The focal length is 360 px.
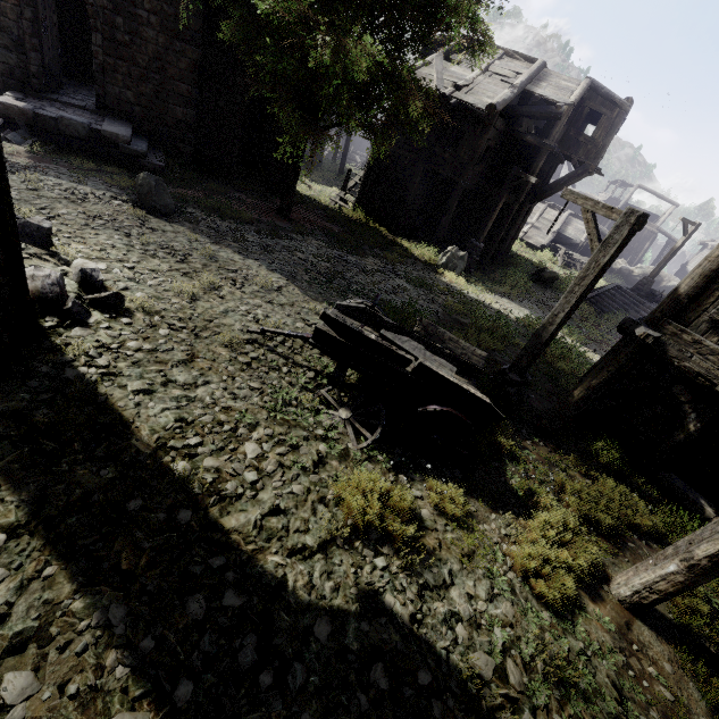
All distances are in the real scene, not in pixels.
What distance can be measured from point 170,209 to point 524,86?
55.5 feet

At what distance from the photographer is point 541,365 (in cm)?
1183

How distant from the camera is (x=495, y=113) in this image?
15657mm

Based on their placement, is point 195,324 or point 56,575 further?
point 195,324

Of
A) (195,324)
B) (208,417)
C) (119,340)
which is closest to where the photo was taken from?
(208,417)

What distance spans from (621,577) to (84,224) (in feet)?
37.3

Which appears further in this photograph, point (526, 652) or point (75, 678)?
point (526, 652)

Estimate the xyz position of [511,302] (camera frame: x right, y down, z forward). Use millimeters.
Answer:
(7164, -2683, 17141)

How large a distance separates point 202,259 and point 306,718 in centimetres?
835

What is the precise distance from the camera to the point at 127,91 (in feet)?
44.3

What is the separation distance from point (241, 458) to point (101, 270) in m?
4.79

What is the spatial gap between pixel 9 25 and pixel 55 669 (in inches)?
713

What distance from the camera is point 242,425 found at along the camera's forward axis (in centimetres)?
462

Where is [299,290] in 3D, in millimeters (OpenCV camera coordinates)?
(-1527, -1747, 9148)

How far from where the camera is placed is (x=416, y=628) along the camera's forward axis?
341 cm

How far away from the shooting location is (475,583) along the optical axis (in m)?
4.09

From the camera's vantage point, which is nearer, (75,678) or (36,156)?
(75,678)

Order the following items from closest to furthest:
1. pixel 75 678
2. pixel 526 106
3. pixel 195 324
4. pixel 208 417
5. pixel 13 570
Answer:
1. pixel 75 678
2. pixel 13 570
3. pixel 208 417
4. pixel 195 324
5. pixel 526 106

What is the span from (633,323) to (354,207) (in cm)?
1671

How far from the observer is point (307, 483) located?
4.30 m

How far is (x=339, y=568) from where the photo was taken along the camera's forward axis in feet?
11.8

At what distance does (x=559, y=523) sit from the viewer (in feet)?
17.4

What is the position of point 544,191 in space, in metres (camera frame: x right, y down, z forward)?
(10.32, -9.39, 20.25)
